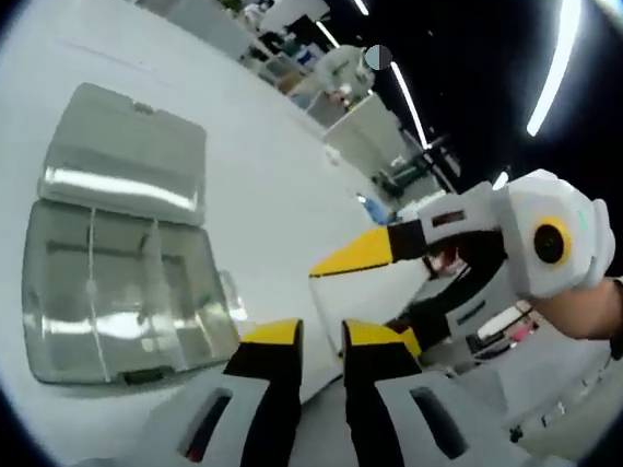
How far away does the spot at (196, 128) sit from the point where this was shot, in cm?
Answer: 21.6 centimeters
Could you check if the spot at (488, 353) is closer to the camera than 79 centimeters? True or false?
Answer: false
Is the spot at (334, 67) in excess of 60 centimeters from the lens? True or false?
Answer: true
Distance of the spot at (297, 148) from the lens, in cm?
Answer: 72.6 centimeters
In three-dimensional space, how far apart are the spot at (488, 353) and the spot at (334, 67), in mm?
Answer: 3213 millimeters
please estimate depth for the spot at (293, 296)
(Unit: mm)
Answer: 315 millimeters
